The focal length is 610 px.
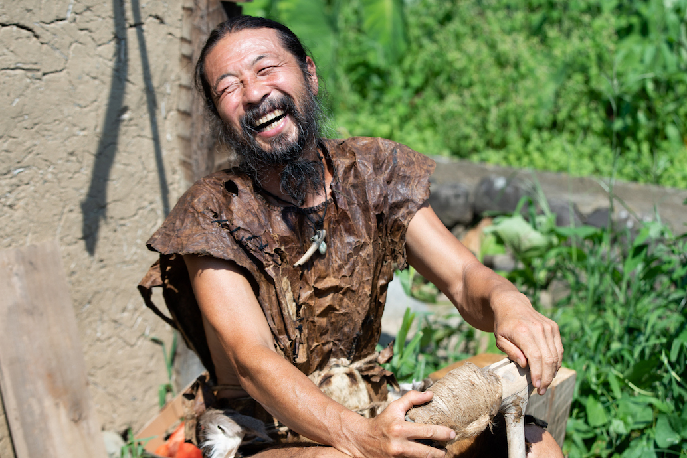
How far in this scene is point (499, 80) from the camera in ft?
18.8

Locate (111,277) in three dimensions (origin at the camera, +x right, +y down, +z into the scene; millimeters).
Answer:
(-1003, 208, 2674)

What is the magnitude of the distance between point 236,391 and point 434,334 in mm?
1469

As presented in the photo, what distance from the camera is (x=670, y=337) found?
2557 mm

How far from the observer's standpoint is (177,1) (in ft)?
8.94

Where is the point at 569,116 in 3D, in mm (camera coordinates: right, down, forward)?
(2005, -998, 5388)

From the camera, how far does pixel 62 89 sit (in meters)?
2.40

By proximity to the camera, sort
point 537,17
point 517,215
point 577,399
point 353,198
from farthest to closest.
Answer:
point 537,17 > point 517,215 > point 577,399 > point 353,198

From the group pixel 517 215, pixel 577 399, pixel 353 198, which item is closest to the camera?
pixel 353 198

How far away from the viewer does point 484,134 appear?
18.4 ft

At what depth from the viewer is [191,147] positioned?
2.85 metres

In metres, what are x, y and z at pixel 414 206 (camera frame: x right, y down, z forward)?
(0.24, -0.08, 2.08)

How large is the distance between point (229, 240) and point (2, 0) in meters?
1.27

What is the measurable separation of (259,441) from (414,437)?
632 mm

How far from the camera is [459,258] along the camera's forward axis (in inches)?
80.0

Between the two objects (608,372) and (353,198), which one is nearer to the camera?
(353,198)

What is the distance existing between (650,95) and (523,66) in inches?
45.9

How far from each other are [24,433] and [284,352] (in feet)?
3.91

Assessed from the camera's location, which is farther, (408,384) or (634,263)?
(634,263)

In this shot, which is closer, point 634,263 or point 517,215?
point 634,263

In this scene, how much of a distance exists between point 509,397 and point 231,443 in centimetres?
83

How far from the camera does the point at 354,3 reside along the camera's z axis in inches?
322

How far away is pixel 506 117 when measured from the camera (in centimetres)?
556
